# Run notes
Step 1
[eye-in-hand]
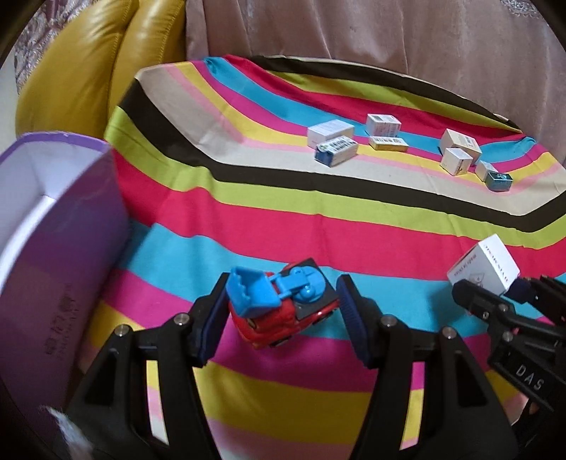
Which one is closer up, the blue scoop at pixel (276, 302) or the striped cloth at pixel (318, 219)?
blue scoop
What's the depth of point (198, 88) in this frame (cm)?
29.3
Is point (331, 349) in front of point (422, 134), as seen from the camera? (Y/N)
Y
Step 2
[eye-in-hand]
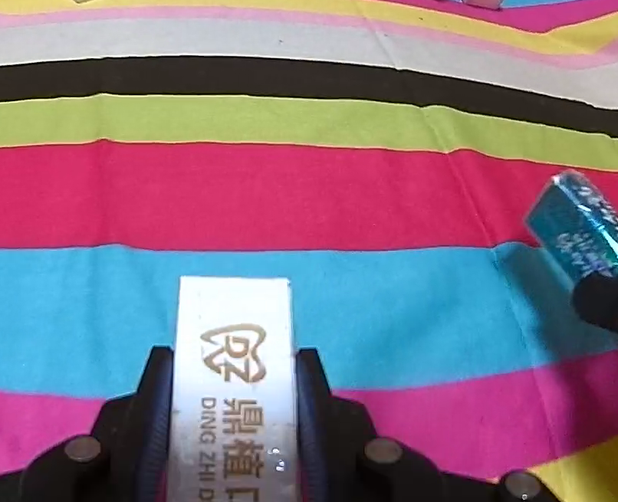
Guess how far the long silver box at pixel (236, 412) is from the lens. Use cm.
10.1
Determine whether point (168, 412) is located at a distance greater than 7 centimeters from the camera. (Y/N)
Y
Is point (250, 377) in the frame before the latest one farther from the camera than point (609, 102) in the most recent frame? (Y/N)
N
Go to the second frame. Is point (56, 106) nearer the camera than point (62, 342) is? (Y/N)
N
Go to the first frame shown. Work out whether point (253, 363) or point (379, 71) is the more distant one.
point (379, 71)
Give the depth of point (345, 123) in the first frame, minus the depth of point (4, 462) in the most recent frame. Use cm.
23.5
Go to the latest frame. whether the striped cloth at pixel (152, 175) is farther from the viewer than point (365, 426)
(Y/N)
Y
